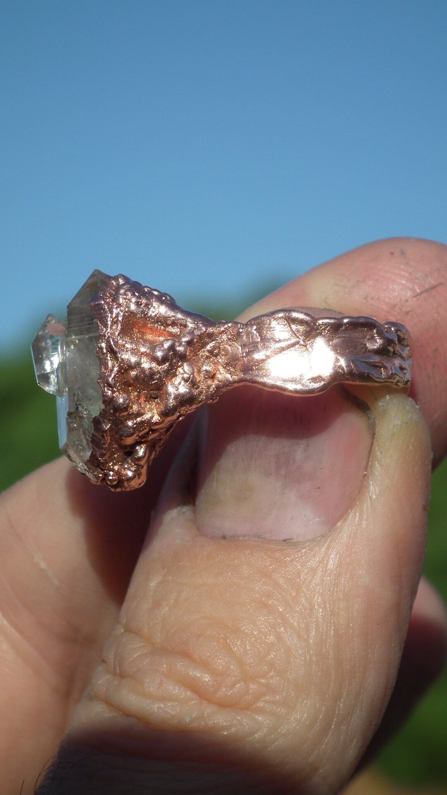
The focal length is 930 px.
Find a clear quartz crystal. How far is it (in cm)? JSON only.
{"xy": [72, 370], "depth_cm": 8.2}
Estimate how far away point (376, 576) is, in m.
0.075
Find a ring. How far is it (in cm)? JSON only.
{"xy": [184, 366], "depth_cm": 8.0}
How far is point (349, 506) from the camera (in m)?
0.076
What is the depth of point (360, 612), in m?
0.074
